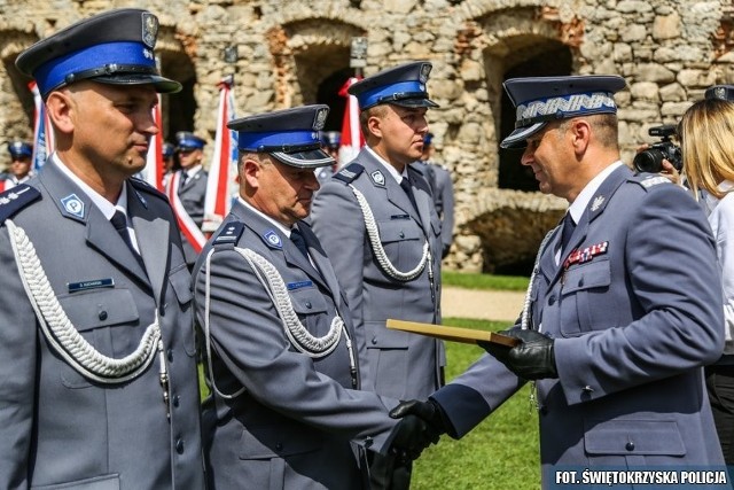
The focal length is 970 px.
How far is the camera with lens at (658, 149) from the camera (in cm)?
443.4
